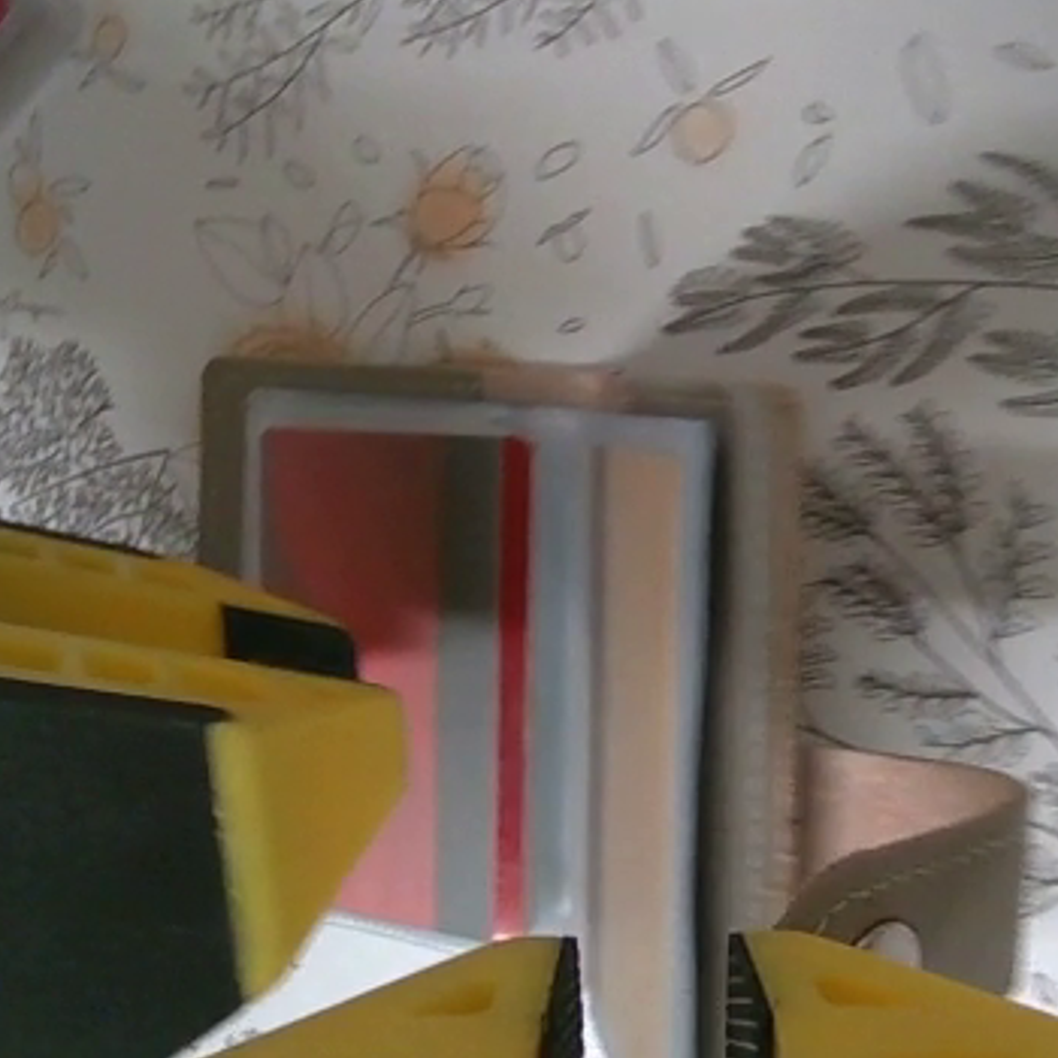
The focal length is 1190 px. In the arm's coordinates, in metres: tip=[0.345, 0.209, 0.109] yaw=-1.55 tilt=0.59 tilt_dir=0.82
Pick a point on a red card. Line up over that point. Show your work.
Red card: pixel (343, 572)
Going straight down, the gripper lands at: (917, 744)
Error right in the image: about -0.095 m
Error up in the image: about 0.026 m
Image right, in the arm's axes = (cos(yaw), sin(yaw)) = (cos(-1.55), sin(-1.55)) = (0.021, -1.000)
Image up, in the arm's axes = (-sin(yaw), cos(yaw)) = (1.000, 0.021)
Move = error right * image right + error up * image up = -0.095 * (0.021, -1.000) + 0.026 * (1.000, 0.021) = (0.024, 0.096) m
Target = tip + move = (0.345, 0.209) + (0.024, 0.096) = (0.369, 0.305) m
Length of the move = sqrt(0.024^2 + 0.096^2) = 0.099 m
Lined up before the move (within 0.02 m)? 0.099 >= 0.02, so no
